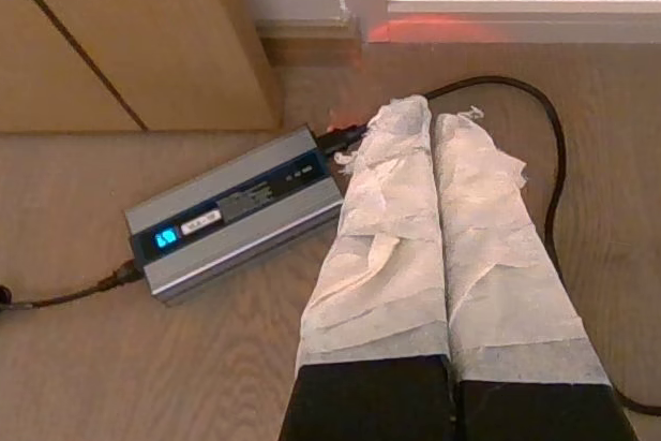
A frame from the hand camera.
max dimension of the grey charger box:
223 millimeters
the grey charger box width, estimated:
108 millimeters
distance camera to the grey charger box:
755 millimeters
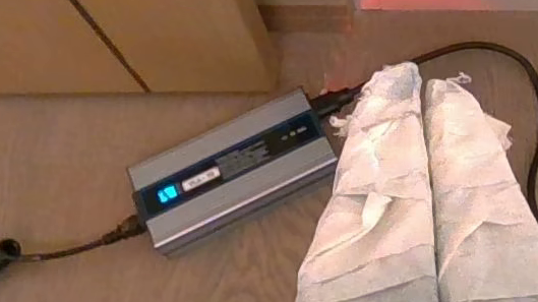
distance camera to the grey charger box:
750 millimeters
